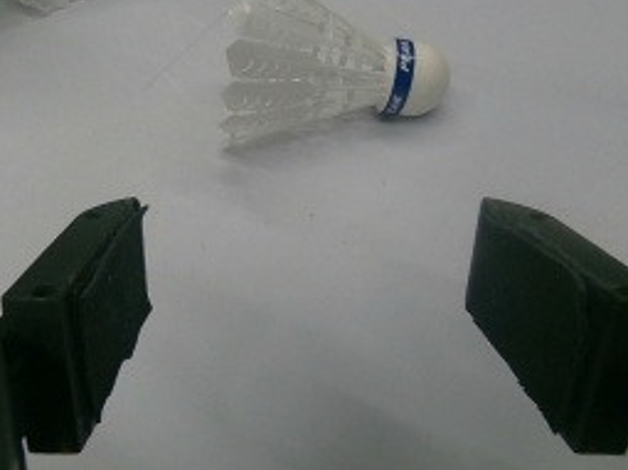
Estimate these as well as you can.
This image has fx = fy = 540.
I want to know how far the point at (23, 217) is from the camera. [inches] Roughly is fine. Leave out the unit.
7
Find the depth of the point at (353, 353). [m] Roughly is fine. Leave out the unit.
0.14
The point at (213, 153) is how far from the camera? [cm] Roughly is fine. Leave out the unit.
19
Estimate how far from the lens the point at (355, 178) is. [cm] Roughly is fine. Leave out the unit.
18
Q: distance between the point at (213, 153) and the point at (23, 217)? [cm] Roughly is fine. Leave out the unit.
7
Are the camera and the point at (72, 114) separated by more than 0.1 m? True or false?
True.
